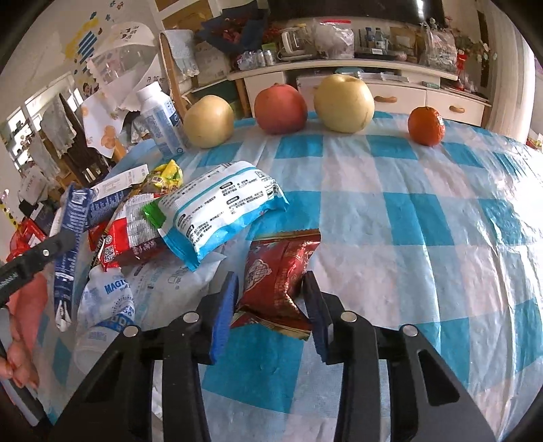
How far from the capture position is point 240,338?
0.375 feet

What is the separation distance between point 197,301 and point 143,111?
0.300m

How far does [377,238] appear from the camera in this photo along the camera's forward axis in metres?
0.138

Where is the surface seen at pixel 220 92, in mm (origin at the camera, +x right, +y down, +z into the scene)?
(-357, -883, 1168)

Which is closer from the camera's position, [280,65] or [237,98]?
[280,65]

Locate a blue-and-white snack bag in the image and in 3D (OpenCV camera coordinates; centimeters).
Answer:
[217, 211], at (-3.7, -0.9, 13.6)

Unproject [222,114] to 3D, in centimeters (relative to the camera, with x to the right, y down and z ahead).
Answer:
(-7.2, -15.6, 25.9)

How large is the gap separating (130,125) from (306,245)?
1533mm

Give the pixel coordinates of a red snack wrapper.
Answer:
(277, 272)

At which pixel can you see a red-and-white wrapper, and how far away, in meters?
(132, 231), 0.142 meters

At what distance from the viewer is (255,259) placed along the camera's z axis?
0.417 feet

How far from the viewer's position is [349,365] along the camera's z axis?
2.06 inches

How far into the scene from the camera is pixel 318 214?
0.165 m

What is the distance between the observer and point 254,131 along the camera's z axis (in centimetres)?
29.8

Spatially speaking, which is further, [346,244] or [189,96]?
[189,96]

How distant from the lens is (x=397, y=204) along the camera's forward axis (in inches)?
6.04

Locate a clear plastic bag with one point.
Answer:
(135, 292)

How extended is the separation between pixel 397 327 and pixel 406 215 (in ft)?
0.297

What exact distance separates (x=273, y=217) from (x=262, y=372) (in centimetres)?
11.7

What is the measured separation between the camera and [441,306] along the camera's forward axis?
0.094 meters
